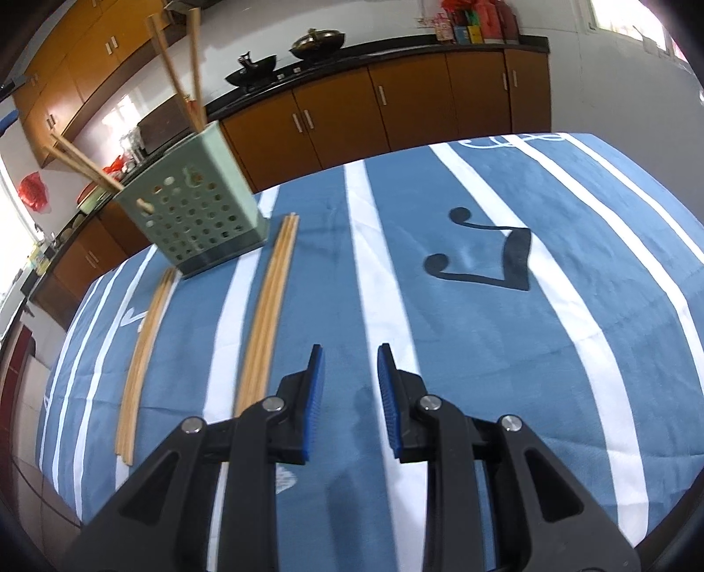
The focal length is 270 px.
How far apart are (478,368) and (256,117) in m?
1.393

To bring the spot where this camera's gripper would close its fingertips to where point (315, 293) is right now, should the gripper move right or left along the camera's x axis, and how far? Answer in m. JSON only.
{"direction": "left", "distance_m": 0.030}

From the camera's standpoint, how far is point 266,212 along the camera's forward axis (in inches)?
13.42

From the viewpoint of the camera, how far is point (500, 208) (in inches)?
8.99

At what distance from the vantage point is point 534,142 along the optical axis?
0.309 m

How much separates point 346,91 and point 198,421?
1394 millimetres

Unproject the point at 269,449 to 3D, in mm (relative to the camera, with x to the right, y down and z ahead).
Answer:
(-22, 45, 62)

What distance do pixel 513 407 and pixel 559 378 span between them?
3.6 cm

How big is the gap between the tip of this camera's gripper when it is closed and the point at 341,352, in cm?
4.9

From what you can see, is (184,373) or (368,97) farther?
(368,97)

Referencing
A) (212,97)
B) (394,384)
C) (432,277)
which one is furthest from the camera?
(212,97)

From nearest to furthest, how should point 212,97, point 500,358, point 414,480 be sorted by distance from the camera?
point 414,480 < point 500,358 < point 212,97

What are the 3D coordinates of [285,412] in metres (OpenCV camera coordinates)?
(-0.020, 0.039, 0.076)

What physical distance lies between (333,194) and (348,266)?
13.5 cm

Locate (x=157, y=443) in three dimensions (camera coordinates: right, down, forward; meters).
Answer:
(-0.164, 0.134, 0.156)

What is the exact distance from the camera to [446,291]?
0.185m

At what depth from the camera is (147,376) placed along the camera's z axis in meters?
0.209

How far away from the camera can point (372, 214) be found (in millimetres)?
271

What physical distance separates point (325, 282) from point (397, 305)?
66 millimetres

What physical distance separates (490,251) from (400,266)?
0.249ft

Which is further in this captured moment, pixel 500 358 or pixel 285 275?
pixel 285 275

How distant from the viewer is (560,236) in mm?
184

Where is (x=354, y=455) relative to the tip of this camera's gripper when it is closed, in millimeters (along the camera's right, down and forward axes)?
(1, 58, 1)

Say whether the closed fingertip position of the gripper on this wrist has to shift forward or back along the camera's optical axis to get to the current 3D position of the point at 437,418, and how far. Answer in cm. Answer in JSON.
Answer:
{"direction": "back", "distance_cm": 6.0}

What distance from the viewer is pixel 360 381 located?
0.159 m

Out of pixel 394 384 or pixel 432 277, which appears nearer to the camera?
pixel 394 384

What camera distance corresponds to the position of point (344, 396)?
0.511ft
